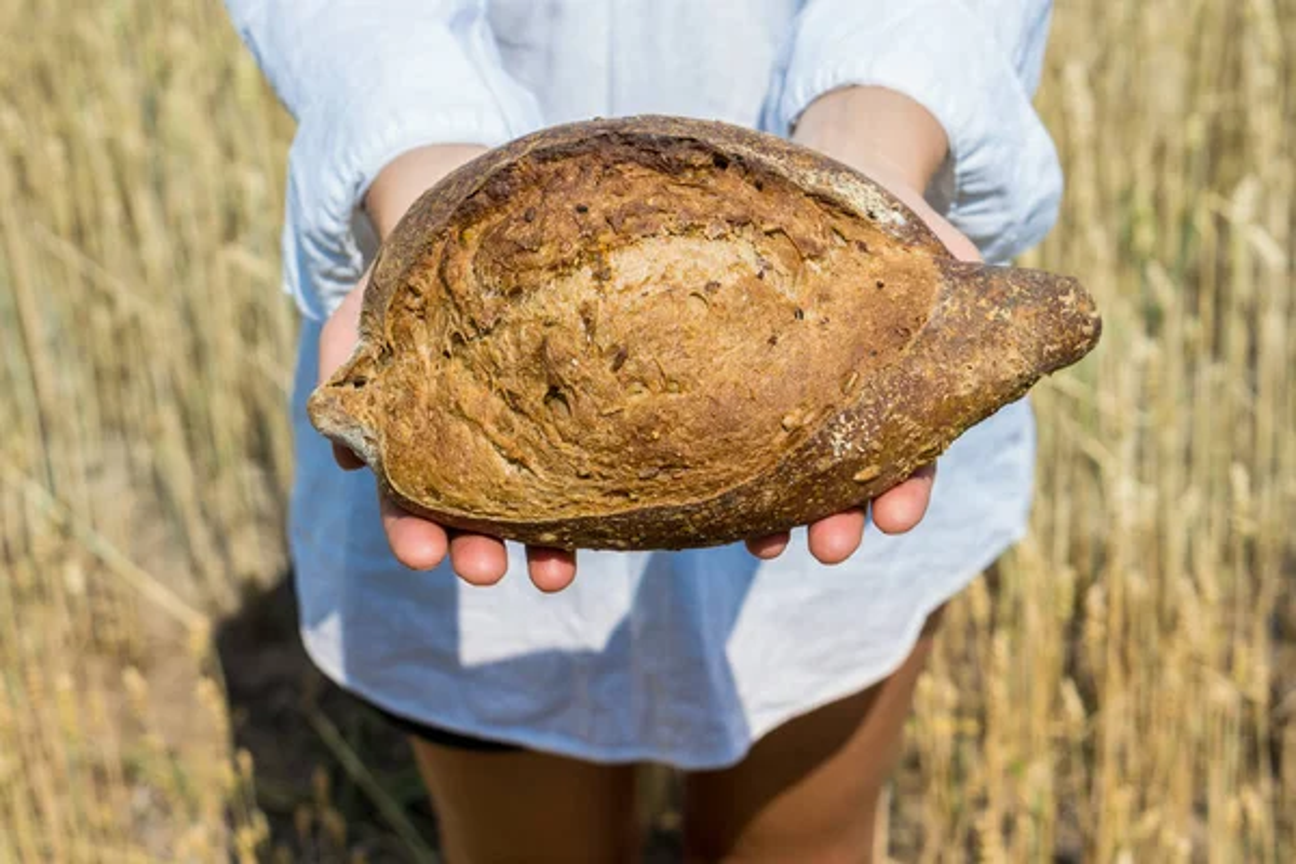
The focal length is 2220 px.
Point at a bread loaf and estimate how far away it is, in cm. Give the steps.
Pixel: (672, 338)
Edge pixels: (309, 402), (1094, 318)
Size in the image = √((1094 − 309)² + (402 − 318)²) = 789 px
Actual size ≈ 26.5 cm
Distance = focal length × actual size / size in the image = 2220 × 26.5 / 789 = 74.6 cm
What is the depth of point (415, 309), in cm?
76.0
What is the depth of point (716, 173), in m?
0.75
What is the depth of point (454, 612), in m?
0.88
